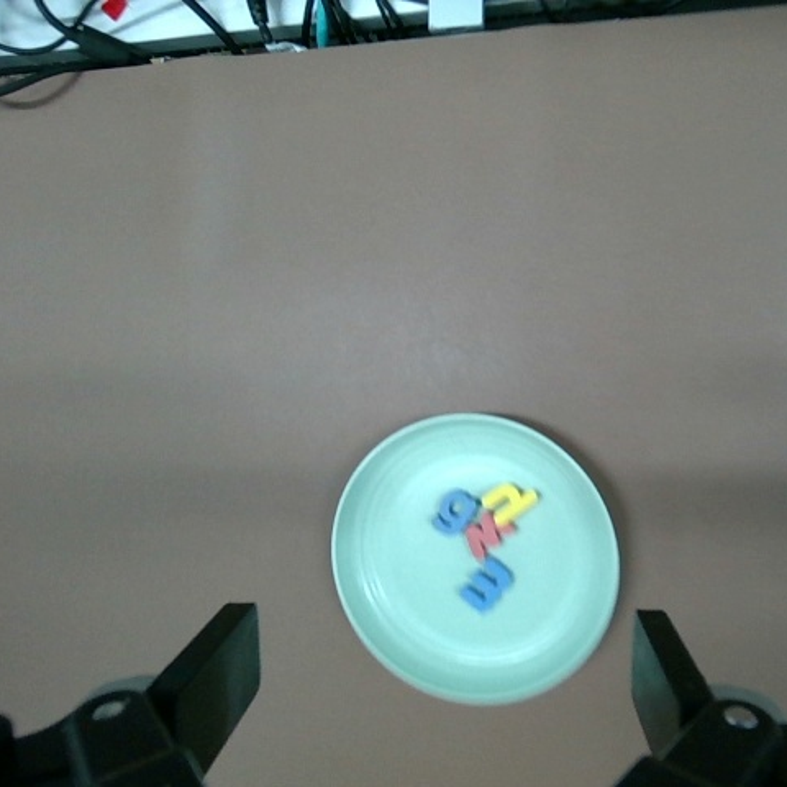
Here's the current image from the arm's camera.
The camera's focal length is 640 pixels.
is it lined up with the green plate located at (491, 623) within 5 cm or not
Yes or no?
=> no
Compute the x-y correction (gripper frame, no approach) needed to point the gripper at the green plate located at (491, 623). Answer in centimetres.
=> right 1.3 cm; down 12.3 cm
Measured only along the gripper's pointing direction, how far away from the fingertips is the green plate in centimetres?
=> 28.0 cm
